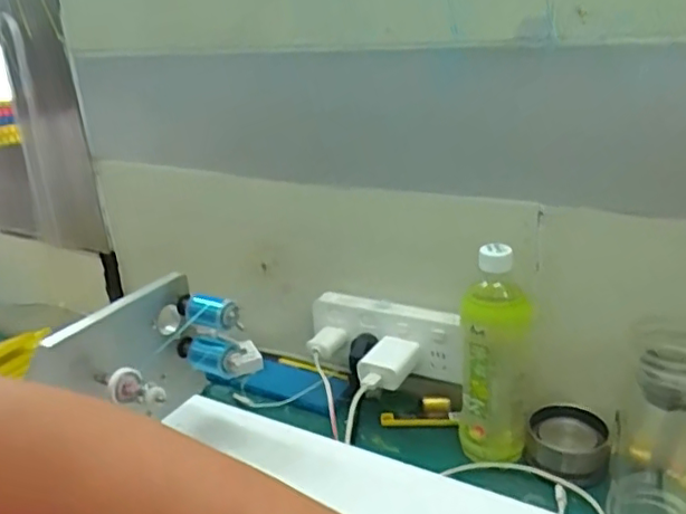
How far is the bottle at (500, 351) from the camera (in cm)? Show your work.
Edge pixels: (497, 243), (495, 462)
Physical size ≈ 21.1 cm
Size in pixels = sqrt((497 - 495)^2 + (462 - 243)^2) = 219 px
Focal length ≈ 640 px
Depth = focal length * physical size / size in pixels = 640 * 21.1 / 219 = 61.7 cm
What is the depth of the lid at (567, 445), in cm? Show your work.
Edge pixels: (526, 445), (610, 445)
Physical size ≈ 8.2 cm
Size in pixels = 610 - 526 = 84 px
Depth = focal length * physical size / size in pixels = 640 * 8.2 / 84 = 62.5 cm
